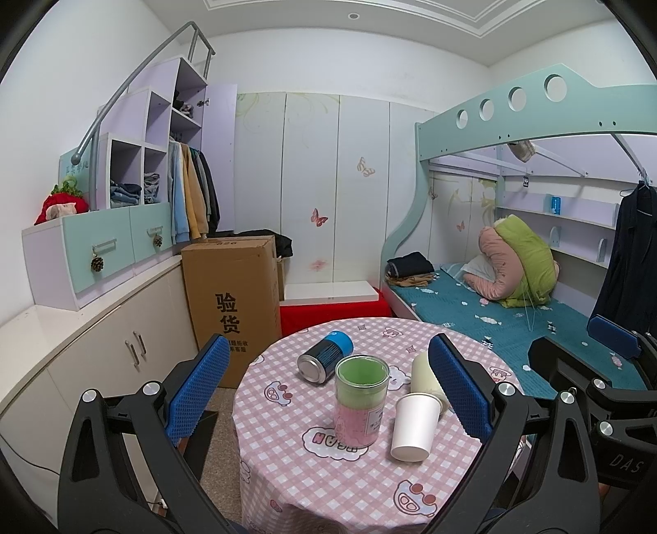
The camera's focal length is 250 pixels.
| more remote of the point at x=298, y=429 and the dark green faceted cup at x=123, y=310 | not visible |
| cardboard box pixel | x=233, y=304 |
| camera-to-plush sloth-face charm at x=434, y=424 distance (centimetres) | not in this picture |
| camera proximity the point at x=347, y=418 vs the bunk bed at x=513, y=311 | point at x=347, y=418 |
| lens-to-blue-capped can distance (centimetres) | 42.9 |
